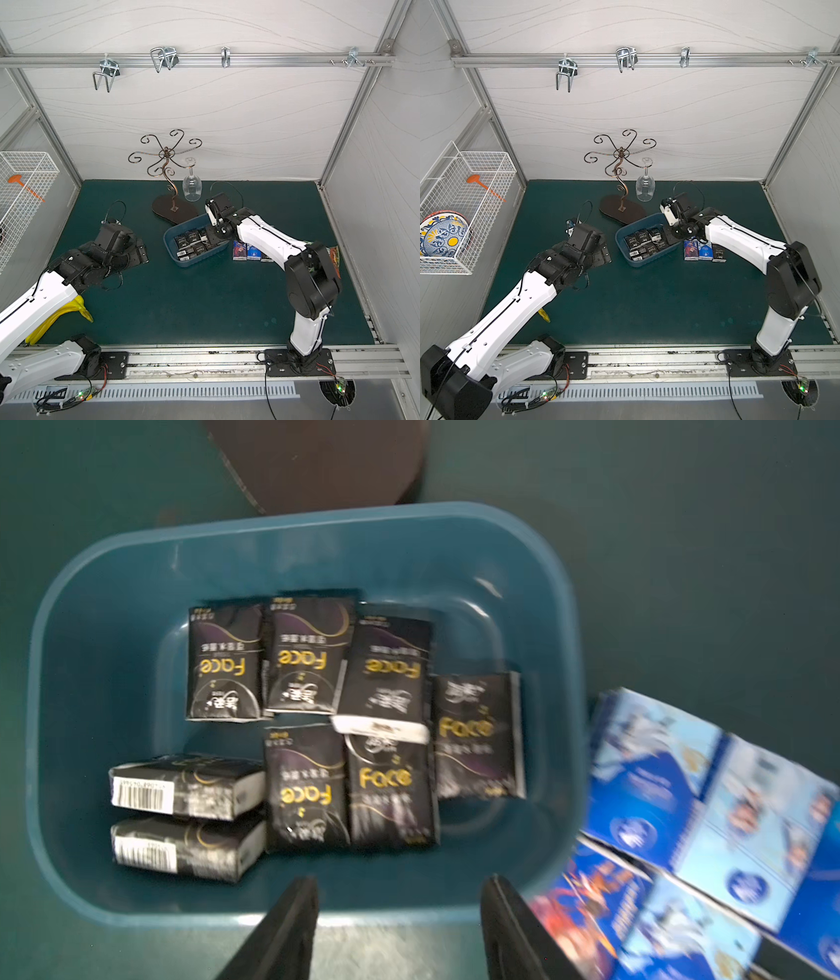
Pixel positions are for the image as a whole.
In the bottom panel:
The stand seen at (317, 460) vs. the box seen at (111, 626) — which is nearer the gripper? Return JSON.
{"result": "box"}
